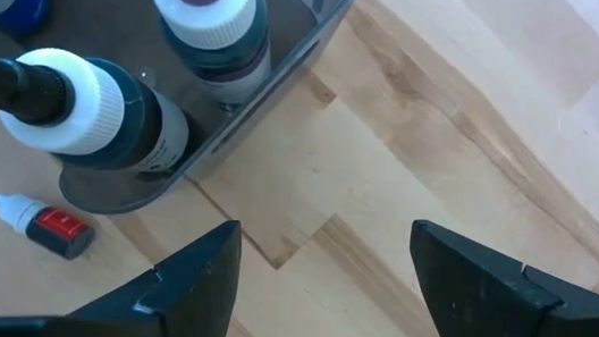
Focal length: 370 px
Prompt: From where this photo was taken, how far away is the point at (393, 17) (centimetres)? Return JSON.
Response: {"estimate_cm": 20.4}

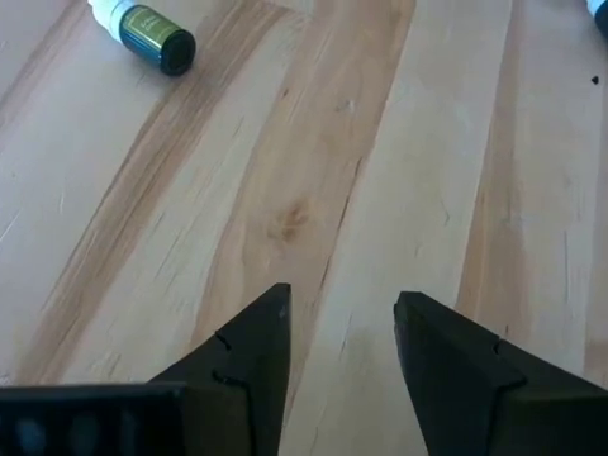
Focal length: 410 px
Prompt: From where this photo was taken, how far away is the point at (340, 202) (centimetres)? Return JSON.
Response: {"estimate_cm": 16.4}

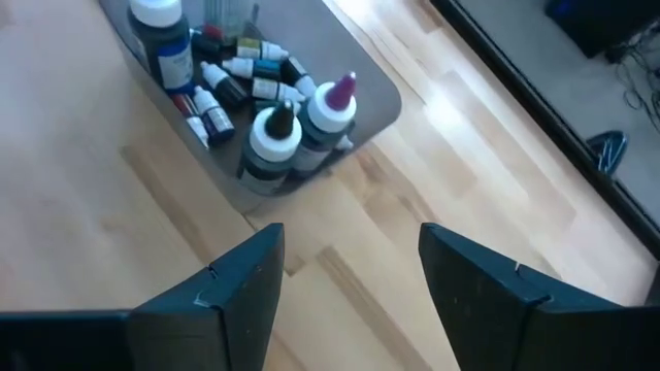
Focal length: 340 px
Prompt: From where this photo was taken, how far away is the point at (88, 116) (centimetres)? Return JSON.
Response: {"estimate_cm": 24.9}

